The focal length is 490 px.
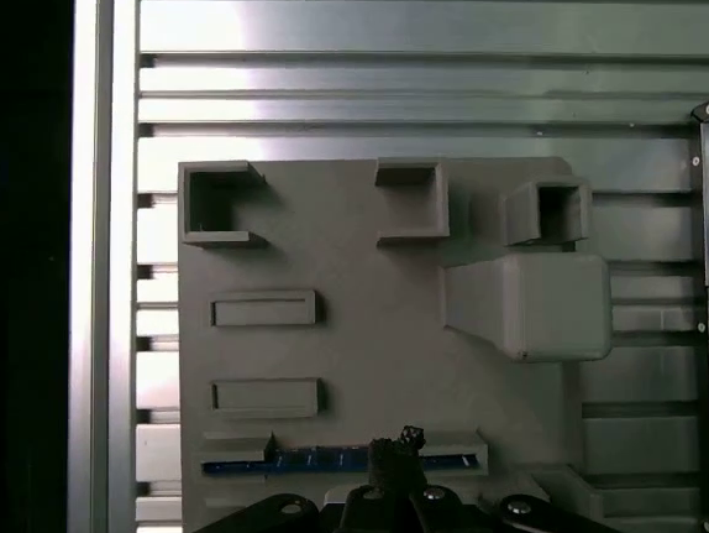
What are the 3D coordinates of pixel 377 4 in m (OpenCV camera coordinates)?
(0.013, -0.150, 0.278)

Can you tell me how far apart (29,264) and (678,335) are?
1.198 meters

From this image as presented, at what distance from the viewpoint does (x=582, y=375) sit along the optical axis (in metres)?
0.271

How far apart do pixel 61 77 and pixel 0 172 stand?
24.7cm

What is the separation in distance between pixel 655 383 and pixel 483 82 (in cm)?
19.7

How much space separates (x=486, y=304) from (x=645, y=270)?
170 millimetres

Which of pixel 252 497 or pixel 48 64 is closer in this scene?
pixel 252 497

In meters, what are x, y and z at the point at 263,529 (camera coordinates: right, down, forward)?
(-0.018, 0.052, 0.096)

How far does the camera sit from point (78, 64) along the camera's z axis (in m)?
0.276

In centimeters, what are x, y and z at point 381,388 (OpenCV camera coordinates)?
(1.4, 6.6, 26.4)

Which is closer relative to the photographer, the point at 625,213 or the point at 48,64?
the point at 625,213

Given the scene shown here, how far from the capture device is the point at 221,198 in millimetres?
265

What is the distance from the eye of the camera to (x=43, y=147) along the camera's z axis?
1.074 m

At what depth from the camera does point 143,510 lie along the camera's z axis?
0.880 feet

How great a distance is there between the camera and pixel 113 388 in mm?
271

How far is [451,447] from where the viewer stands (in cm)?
24.1

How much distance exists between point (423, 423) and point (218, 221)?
0.155 m

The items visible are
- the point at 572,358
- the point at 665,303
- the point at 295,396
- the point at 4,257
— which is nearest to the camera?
the point at 572,358

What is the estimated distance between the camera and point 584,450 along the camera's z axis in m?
0.270

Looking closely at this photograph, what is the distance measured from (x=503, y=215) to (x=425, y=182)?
0.047 metres

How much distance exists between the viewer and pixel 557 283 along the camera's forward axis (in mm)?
128

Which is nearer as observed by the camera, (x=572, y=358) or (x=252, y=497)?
(x=572, y=358)

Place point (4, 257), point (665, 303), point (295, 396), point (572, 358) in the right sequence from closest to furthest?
point (572, 358)
point (295, 396)
point (665, 303)
point (4, 257)
